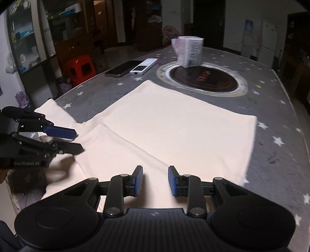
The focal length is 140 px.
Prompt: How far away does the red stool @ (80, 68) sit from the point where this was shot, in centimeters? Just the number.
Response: 162.2

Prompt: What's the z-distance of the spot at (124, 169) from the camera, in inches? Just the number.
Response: 7.4

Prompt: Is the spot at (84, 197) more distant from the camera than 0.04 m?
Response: Yes

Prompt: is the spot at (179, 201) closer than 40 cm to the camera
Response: Yes

